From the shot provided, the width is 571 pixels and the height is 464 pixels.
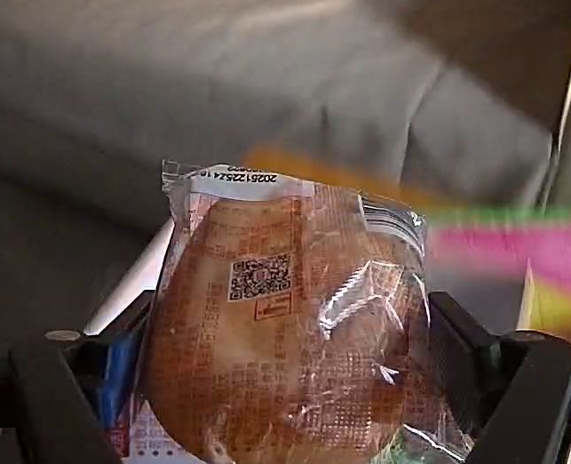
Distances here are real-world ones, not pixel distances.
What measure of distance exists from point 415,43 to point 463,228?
46.0 cm

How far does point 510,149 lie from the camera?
0.725m

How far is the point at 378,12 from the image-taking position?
35.97 inches

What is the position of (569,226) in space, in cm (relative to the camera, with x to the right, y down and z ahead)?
(21.1, 0.0, 46.2)

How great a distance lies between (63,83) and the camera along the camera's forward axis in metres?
1.001

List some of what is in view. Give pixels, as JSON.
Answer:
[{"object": "box", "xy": [128, 294]}, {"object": "wrapped bread bun", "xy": [293, 329]}]

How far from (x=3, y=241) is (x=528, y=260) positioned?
1.033 m

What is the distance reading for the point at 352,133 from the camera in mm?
796

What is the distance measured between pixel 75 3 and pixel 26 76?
6.09 inches

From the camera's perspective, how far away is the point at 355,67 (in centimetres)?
81.7

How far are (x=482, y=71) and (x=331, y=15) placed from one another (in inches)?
9.44

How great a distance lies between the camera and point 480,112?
74.6 centimetres

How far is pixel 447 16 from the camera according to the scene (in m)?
0.907

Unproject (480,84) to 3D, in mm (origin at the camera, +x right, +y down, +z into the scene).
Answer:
(241, -178, 776)

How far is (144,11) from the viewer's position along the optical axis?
94.7 centimetres
